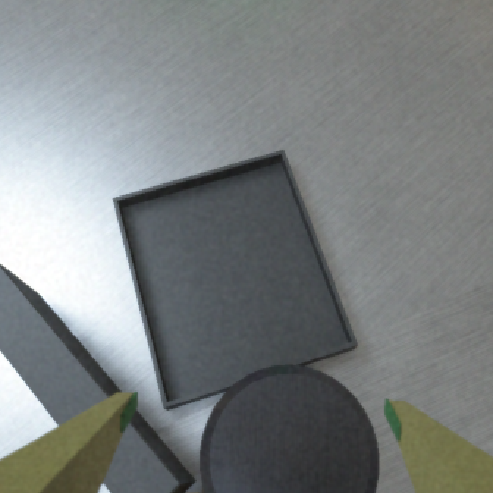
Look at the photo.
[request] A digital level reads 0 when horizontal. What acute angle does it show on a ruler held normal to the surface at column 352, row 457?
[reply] Approximately 90°
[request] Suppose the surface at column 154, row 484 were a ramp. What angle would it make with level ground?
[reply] Approximately 0°
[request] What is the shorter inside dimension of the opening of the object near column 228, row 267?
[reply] Approximately 0.11 meters
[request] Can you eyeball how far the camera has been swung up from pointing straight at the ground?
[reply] Approximately 20°
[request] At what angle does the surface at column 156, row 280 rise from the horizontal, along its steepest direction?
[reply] Approximately 0°
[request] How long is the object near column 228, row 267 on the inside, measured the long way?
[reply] Approximately 0.13 meters
